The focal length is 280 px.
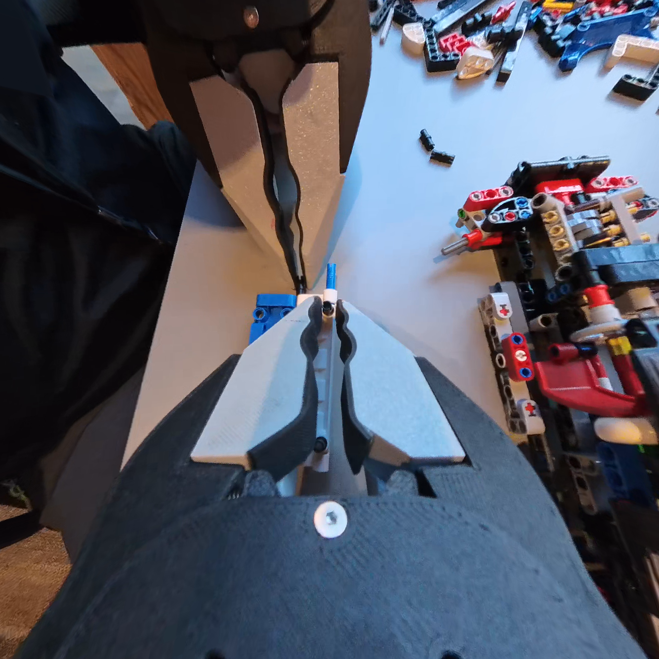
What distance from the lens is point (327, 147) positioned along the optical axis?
0.417ft

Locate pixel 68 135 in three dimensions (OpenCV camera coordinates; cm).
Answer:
(-17.9, -13.3, 19.0)

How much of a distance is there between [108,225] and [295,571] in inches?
9.63

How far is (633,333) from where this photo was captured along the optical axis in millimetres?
92

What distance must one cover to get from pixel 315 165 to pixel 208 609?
0.149m

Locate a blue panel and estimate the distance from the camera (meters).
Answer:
[270,313], 0.162 meters

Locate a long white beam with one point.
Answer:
(322,360)

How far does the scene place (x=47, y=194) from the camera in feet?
0.548

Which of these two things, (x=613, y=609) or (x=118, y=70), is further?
(x=118, y=70)

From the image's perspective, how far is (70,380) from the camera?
0.191m

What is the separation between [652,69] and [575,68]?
0.052 meters

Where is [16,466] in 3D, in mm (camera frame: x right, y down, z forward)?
(-242, 106, 214)

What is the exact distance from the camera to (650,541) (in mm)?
78

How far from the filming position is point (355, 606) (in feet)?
0.132

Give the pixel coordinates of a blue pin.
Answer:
(331, 275)

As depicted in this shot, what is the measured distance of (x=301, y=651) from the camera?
0.120ft

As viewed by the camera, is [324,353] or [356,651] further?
[324,353]

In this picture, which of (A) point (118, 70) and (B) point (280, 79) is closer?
(B) point (280, 79)

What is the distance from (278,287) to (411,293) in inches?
3.26

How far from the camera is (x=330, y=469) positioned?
14.3 centimetres
